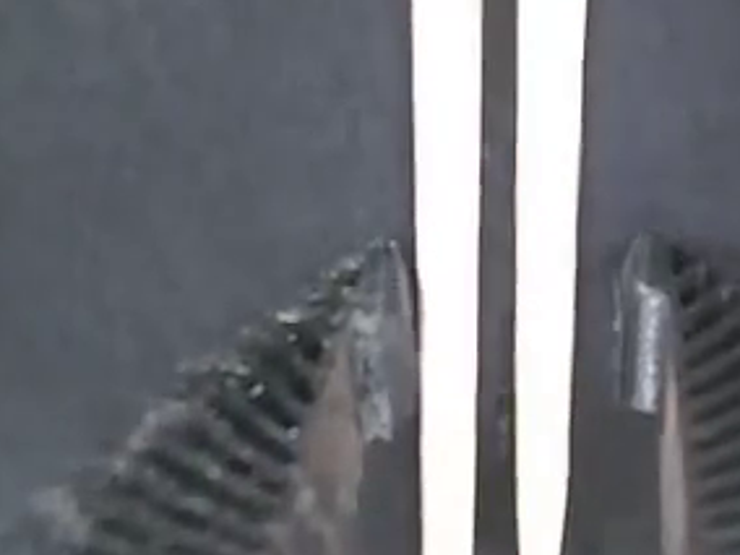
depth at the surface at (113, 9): 11.3 centimetres
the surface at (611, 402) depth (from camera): 13.4 centimetres
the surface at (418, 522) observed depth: 14.2 centimetres
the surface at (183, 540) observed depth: 9.2 centimetres
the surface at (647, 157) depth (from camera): 11.9 centimetres
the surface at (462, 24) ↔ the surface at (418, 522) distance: 6.1 centimetres
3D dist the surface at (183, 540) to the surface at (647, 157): 5.8 centimetres
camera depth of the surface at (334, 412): 10.8 centimetres
